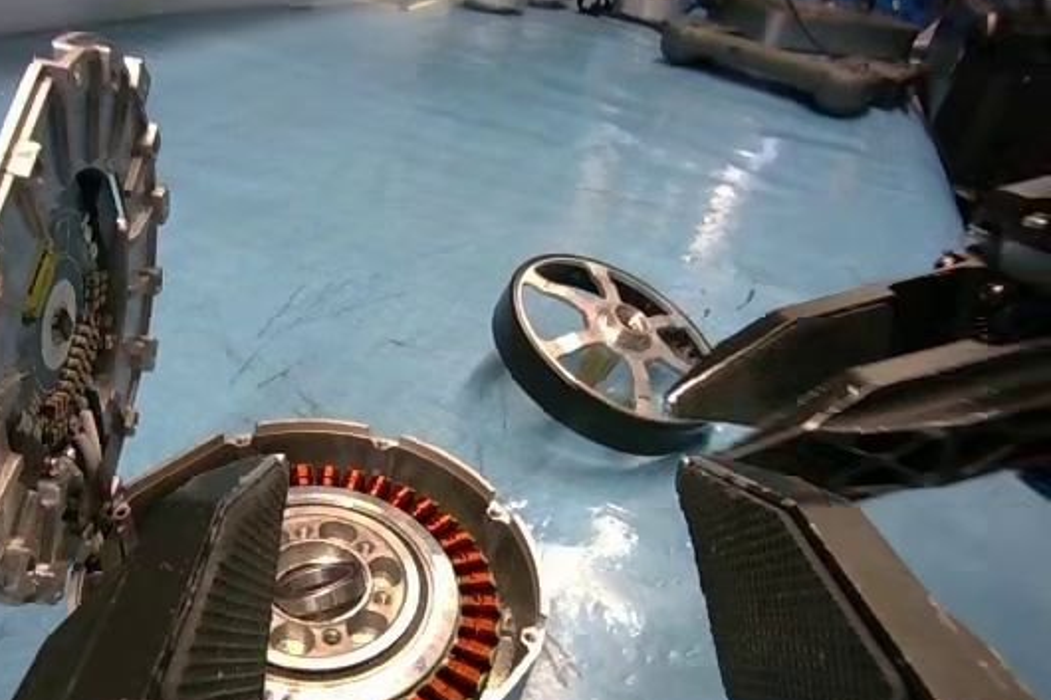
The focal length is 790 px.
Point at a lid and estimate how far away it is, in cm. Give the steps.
Location: (48, 348)
Edges: (27, 601), (75, 34)
Apparent size = sqrt((75 - 27)**2 + (601 - 34)**2) = 569 px
Actual size ~ 8.2 cm
Distance = focal length * actual size / apparent size = 790 * 8.2 / 569 = 11.4 cm
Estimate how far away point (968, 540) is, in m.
0.235
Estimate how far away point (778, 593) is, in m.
0.079
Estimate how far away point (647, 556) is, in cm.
21.4
